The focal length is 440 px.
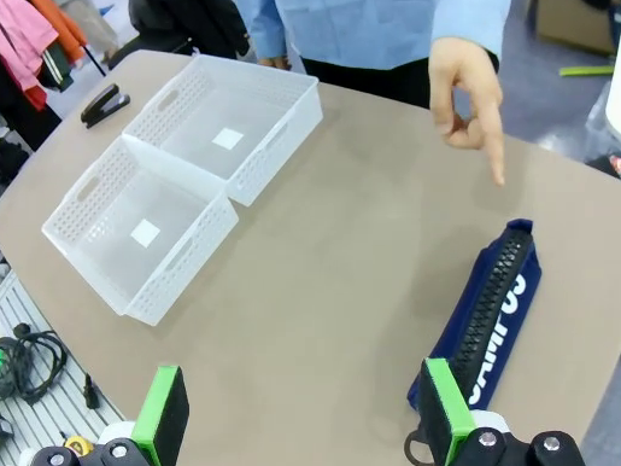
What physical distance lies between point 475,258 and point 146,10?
2.219m

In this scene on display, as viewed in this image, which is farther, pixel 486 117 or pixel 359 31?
pixel 359 31

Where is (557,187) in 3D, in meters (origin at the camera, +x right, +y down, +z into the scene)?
(0.313, -0.059, 0.494)

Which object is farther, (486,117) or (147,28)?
(147,28)

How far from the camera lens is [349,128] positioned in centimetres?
64.6

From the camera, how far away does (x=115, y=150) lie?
2.284ft

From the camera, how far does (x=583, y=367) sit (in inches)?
14.93

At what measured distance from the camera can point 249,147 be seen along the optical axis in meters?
0.685

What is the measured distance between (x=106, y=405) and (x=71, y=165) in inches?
19.91

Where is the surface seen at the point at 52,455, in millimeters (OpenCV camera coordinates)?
(-65, 56, 87)

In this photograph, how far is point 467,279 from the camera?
0.472 m

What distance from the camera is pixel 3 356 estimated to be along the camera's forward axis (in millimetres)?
773

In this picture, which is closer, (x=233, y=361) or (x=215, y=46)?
(x=233, y=361)

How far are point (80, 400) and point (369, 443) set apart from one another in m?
0.566

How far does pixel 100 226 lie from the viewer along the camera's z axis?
69.9cm

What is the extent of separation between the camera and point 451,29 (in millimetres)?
404

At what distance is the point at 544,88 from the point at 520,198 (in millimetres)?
1596
